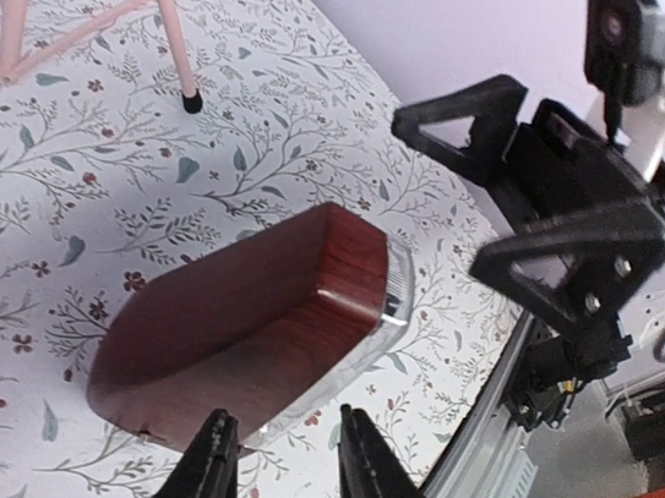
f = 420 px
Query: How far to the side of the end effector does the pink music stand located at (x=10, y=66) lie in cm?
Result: left: 21.7cm
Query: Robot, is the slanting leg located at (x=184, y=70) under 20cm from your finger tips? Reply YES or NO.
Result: NO
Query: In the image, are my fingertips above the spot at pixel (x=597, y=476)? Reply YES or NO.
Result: YES
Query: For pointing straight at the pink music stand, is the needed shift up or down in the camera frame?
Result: up
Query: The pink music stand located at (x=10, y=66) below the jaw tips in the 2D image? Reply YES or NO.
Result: NO
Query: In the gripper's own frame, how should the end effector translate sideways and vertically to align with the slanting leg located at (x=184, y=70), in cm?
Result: left: 9.4cm, up: 5.3cm
